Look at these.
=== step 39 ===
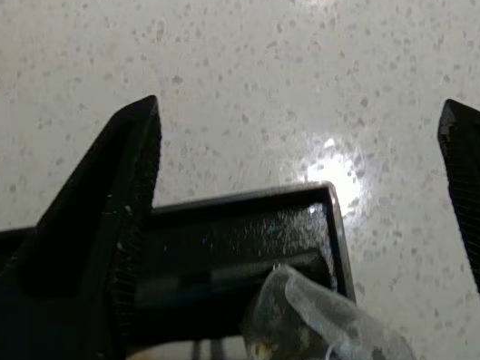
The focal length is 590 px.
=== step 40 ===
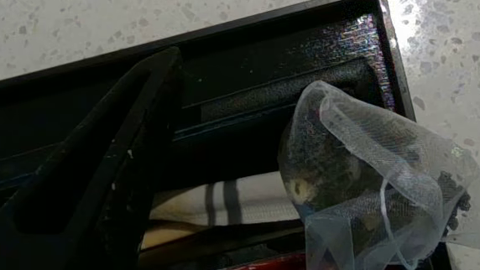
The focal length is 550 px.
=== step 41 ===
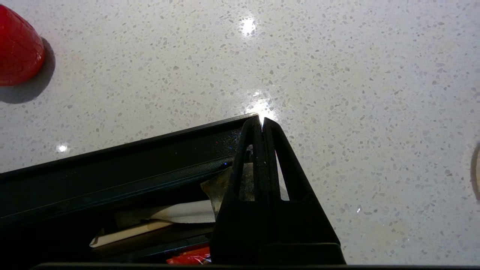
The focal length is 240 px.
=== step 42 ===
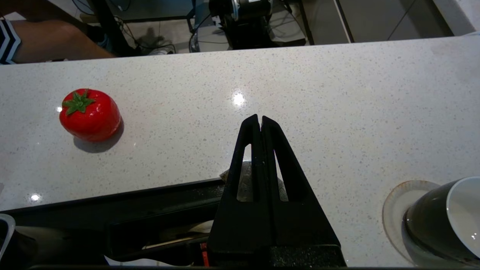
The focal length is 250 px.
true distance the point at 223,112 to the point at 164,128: 10.0 centimetres.
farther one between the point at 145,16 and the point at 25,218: The point at 145,16.
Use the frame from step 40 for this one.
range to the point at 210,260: 16.7 centimetres.
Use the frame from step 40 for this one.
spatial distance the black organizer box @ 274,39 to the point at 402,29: 5.4 centimetres.
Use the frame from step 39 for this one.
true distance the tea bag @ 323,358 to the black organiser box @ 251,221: 12.6 centimetres.
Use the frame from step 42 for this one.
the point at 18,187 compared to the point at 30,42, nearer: The point at 18,187.
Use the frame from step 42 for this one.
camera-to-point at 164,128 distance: 40.5 centimetres.
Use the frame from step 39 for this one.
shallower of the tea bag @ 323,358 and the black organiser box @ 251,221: The tea bag.
